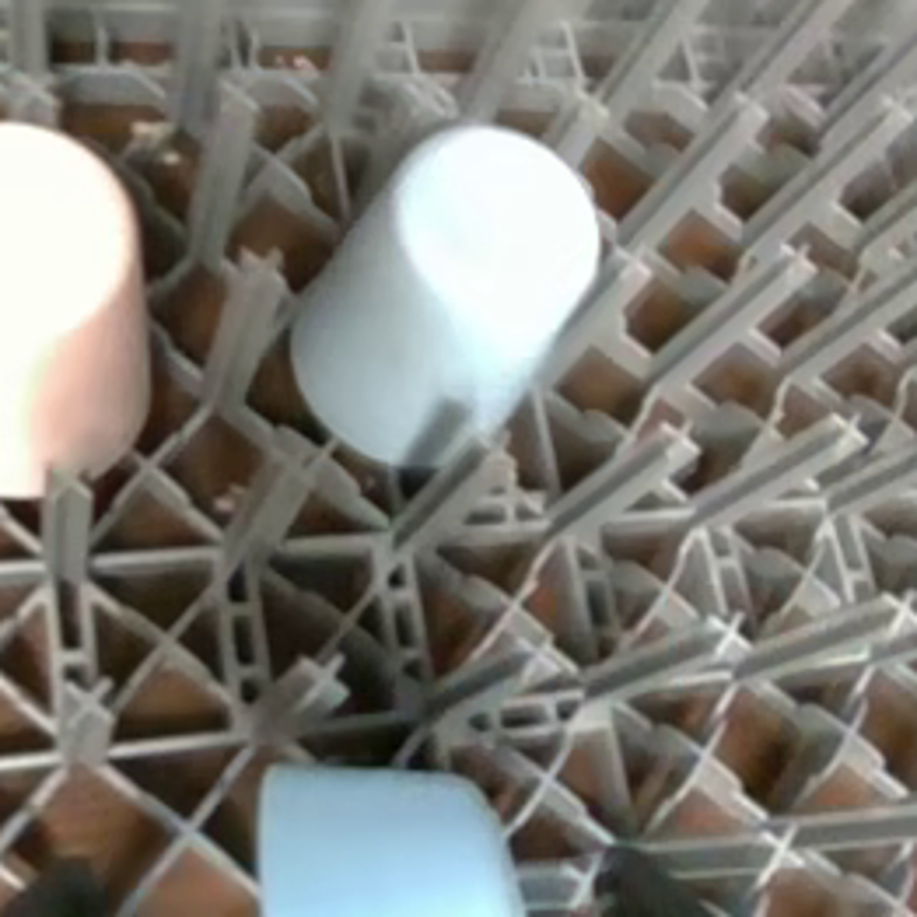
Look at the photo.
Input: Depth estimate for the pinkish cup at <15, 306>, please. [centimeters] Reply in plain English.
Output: In this image, the depth of the pinkish cup at <15, 306> is roughly 25.5 cm.
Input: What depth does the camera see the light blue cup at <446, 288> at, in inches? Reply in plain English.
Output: The range from the camera to the light blue cup at <446, 288> is 11.7 in.
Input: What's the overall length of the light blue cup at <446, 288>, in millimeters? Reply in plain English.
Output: At its longest, the light blue cup at <446, 288> measures roughly 104 mm.
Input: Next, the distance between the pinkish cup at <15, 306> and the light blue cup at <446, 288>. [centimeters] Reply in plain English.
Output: From the pinkish cup at <15, 306> to the light blue cup at <446, 288> it is 11.0 cm.
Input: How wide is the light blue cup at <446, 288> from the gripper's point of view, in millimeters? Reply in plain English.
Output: To grasp the light blue cup at <446, 288>, the gripper must open about 65 mm.
